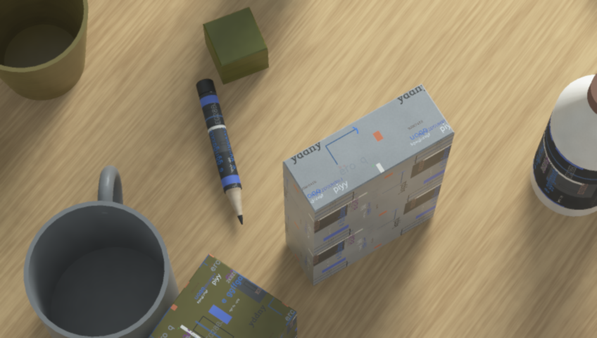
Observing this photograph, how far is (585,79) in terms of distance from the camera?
3.283ft

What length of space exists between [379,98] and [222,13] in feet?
0.429

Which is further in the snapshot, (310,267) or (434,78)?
(434,78)

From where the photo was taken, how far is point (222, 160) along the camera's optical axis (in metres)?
1.099

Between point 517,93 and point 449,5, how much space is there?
0.083 m

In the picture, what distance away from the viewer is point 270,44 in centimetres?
114.1

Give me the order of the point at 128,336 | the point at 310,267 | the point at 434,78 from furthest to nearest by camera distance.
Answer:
the point at 434,78, the point at 310,267, the point at 128,336

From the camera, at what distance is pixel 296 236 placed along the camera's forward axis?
1.033m

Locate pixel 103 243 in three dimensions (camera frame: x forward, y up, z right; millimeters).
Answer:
(1078, -51, -132)

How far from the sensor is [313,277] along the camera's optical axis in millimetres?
1059

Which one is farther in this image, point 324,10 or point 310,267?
point 324,10

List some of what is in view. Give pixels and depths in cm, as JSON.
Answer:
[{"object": "mug", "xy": [100, 269], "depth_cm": 108.2}, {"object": "marker", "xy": [220, 144], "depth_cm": 110.2}]

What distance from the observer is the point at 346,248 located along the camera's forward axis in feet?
3.414

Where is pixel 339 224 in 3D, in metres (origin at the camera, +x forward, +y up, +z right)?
(0.979, -0.035, 0.025)

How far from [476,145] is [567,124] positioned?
0.435 ft

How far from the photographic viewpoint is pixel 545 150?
3.410ft

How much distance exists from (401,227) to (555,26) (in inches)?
7.76

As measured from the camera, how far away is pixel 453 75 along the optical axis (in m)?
1.132
